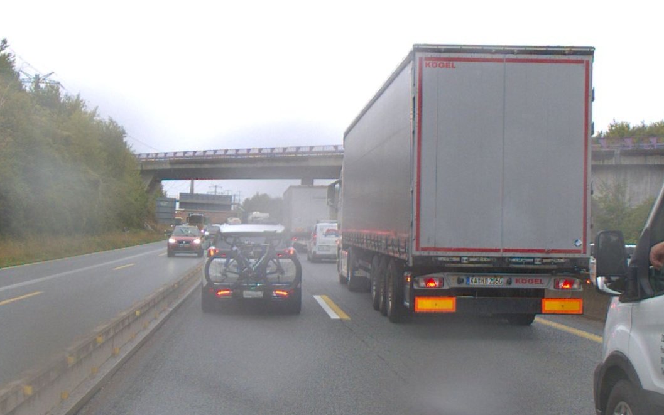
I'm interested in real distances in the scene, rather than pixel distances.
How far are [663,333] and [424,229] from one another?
862cm

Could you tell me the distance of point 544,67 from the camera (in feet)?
46.7

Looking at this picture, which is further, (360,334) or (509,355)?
(360,334)

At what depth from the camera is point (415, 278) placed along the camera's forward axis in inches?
559

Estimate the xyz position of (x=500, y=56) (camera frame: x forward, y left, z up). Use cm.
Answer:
(1419, -233, 198)

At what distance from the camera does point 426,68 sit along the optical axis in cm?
1411

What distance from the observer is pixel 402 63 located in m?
14.2

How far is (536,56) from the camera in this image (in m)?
14.2

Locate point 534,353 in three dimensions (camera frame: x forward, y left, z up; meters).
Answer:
(13.27, -2.62, -1.80)

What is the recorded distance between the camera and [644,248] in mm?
5628

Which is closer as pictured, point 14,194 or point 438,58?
point 438,58

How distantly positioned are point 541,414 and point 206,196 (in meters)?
9.35

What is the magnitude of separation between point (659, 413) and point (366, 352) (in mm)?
7338

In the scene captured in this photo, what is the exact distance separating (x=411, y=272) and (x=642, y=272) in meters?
8.56

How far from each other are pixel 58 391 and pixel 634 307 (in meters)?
4.20

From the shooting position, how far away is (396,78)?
560 inches

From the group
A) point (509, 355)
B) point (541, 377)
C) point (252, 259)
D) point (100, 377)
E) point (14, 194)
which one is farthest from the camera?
point (14, 194)

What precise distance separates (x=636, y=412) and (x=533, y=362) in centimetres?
617

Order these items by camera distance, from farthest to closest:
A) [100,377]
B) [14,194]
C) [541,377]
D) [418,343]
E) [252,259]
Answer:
[14,194]
[252,259]
[418,343]
[541,377]
[100,377]

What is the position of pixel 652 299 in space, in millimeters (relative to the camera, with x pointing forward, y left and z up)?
(5719, -1779, -488)

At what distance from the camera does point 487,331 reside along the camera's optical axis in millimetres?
15851

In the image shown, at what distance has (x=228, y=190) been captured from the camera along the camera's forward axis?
17057 mm
